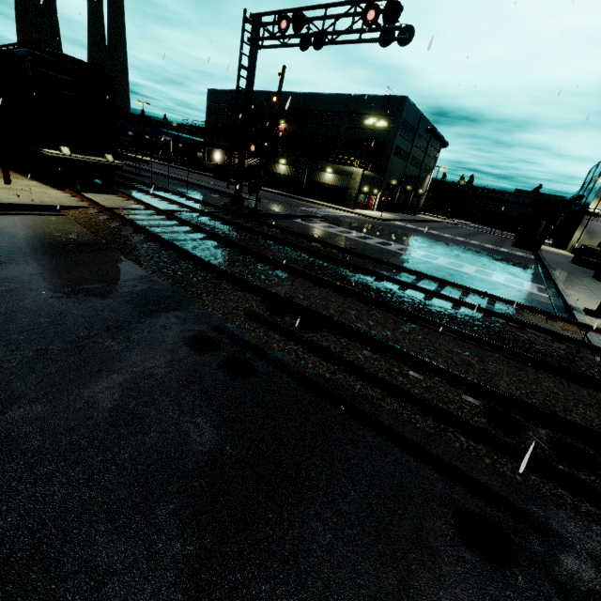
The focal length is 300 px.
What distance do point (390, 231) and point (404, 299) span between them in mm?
18679

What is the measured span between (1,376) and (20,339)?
805 mm

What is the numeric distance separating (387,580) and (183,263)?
7.24 metres

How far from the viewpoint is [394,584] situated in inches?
91.4

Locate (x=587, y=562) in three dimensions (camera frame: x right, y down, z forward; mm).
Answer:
(2648, 2414, 2773)

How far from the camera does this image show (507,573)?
8.38 ft

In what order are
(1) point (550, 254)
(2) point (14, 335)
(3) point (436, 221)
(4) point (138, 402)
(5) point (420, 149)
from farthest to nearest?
(3) point (436, 221) > (5) point (420, 149) > (1) point (550, 254) > (2) point (14, 335) > (4) point (138, 402)

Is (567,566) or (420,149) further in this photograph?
(420,149)

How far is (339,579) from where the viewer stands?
228cm

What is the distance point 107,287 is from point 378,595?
6268mm

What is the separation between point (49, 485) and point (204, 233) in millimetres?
9238

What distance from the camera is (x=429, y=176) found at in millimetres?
61062

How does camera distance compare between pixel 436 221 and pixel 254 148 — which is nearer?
pixel 254 148

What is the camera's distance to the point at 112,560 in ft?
6.98

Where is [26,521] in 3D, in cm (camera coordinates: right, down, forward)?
(-204, 165, 224)

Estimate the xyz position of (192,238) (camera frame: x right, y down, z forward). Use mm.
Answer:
(-3643, -2066, 10094)

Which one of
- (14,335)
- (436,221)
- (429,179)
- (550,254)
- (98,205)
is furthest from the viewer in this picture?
(429,179)

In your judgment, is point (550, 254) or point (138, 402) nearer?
point (138, 402)

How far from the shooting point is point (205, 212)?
13891 mm

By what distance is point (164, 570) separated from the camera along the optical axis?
213 cm

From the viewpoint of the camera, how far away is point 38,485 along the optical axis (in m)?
2.48

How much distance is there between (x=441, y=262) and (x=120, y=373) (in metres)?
16.2

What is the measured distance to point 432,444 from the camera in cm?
376
